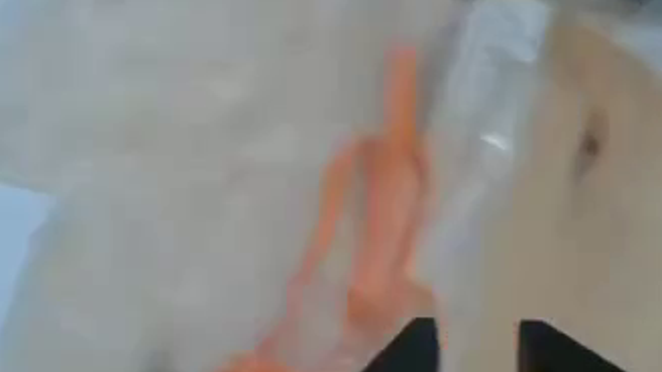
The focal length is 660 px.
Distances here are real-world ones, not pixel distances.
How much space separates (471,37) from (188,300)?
116 millimetres

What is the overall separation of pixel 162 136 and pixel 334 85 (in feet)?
0.164

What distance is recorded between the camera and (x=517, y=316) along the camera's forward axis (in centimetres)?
18.0

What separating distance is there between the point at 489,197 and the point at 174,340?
0.314 feet

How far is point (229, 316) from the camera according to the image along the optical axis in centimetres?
17.2

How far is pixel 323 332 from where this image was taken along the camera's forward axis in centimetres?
17.3

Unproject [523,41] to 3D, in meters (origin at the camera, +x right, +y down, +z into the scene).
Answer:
(0.063, -0.047, 0.209)

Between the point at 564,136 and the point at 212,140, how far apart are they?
0.347ft

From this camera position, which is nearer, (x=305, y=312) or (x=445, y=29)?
(x=305, y=312)

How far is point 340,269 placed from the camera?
17.9 centimetres

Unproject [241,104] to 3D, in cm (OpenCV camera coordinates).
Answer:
(-2.4, -2.3, 19.1)

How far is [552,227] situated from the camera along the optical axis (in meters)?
0.189

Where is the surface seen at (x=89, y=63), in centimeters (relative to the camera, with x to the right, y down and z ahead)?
(-6.4, -3.3, 19.0)

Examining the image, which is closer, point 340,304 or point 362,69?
point 340,304

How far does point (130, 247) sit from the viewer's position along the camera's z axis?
0.575ft

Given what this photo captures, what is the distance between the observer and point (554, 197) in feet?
0.632

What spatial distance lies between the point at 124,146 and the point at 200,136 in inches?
0.78

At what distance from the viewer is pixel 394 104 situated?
0.645 ft

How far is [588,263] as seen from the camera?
0.187m

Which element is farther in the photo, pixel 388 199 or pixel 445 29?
pixel 445 29

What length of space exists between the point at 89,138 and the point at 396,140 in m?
0.083
